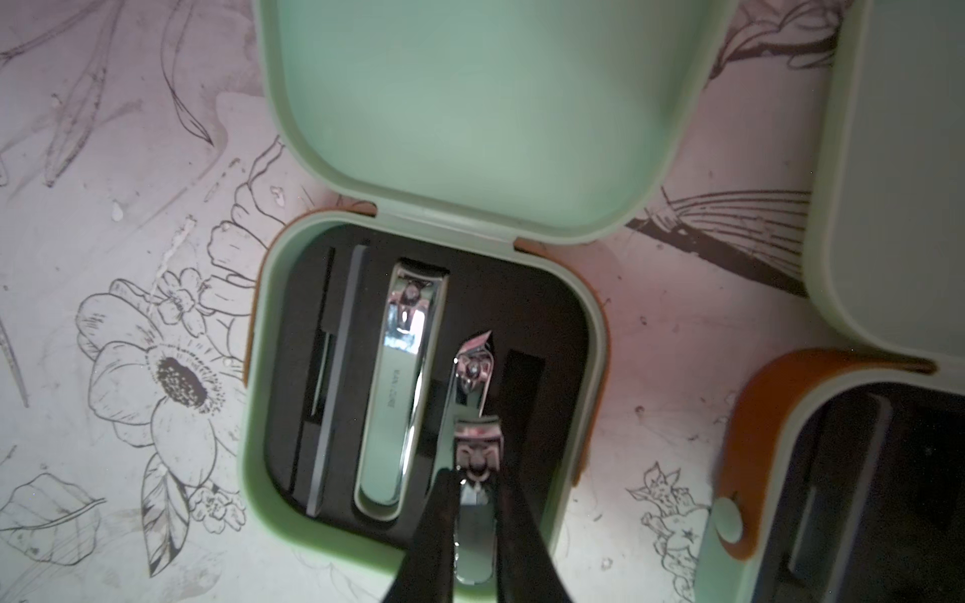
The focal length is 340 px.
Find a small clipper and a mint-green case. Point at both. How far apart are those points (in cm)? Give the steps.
Small clipper: at (417, 287), depth: about 10.4 cm
Mint-green case: at (497, 118), depth: about 8.8 cm
Offset across the image: about 4.7 cm
Depth offset = 10.4 - 8.8 = 1.6 cm
Straight-line distance = sqrt(offset across the image^2 + depth offset^2) = sqrt(4.7^2 + 1.6^2) = 5.0 cm
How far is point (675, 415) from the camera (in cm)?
11.6
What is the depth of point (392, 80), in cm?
8.8
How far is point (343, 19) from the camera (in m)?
0.08
